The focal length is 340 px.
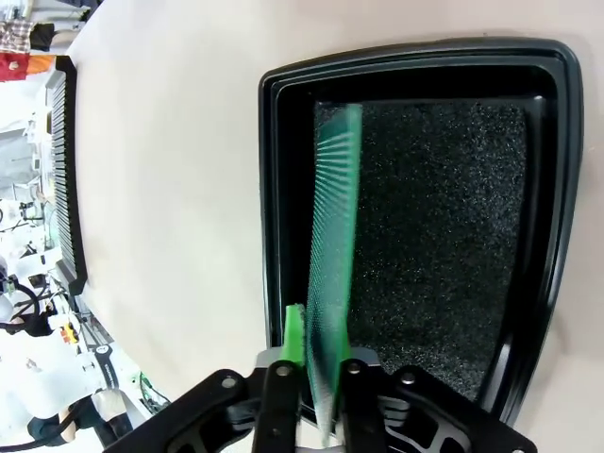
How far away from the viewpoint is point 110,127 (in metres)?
0.38

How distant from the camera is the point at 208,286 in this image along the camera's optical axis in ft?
0.89

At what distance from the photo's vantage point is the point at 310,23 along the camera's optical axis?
16.0 cm

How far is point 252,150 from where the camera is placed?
20.7 cm

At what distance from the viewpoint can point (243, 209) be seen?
22.3 cm

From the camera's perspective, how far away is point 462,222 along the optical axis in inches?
4.98

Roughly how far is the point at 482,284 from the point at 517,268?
0.02 metres

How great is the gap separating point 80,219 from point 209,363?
45.6 centimetres

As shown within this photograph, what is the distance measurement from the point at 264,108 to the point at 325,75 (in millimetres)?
36

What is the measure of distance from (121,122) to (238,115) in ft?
0.75

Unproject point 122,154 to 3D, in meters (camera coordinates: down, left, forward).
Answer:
(-0.094, 0.216, 0.357)

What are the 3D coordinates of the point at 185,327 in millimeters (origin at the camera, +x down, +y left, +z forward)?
(94, 118, 317)

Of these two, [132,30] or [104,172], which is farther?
[104,172]

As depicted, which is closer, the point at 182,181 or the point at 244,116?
the point at 244,116

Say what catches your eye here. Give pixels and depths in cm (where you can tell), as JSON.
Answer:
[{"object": "black tray", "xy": [557, 189], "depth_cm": 8.6}, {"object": "PCB", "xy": [335, 265]}]

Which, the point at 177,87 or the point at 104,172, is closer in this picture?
the point at 177,87

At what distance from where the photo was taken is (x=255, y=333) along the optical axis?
23.9 centimetres

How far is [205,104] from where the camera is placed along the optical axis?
0.23 m
